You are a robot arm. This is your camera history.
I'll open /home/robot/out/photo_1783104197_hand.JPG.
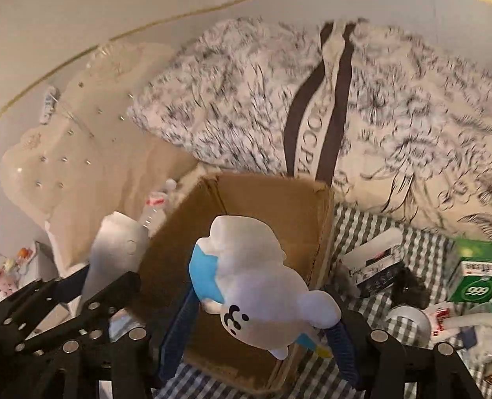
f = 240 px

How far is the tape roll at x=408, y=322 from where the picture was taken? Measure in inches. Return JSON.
{"result_in": 10.4}
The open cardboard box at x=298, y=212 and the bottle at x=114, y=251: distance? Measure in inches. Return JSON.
{"result_in": 11.1}
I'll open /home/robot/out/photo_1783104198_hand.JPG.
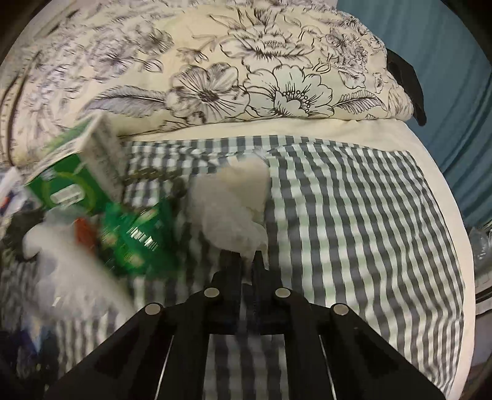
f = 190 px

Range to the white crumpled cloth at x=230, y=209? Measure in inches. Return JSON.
{"result_in": 5.0}
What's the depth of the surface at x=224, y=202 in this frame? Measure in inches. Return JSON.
{"result_in": 5.1}
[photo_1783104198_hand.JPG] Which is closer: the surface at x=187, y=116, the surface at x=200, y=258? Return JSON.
{"result": "surface at x=200, y=258"}
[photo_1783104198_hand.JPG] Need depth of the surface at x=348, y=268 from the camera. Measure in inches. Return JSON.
{"result_in": 5.4}
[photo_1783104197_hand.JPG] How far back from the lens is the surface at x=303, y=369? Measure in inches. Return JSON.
{"result_in": 10.2}
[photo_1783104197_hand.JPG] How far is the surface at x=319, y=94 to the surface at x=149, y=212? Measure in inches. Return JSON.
{"result_in": 18.8}
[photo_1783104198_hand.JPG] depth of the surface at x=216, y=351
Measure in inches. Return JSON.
{"result_in": 4.1}
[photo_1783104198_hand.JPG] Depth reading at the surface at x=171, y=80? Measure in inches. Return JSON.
{"result_in": 7.0}
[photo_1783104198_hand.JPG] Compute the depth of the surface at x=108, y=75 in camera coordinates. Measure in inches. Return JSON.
{"result_in": 5.9}
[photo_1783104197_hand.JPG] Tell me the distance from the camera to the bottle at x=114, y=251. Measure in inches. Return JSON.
{"result_in": 6.4}
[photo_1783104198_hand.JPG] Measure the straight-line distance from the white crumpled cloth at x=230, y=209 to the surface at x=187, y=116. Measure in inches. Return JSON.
{"result_in": 6.0}
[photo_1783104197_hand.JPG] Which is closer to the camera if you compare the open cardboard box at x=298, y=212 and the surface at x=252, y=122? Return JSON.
{"result": "open cardboard box at x=298, y=212"}
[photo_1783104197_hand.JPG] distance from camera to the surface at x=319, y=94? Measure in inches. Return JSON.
{"result_in": 18.3}
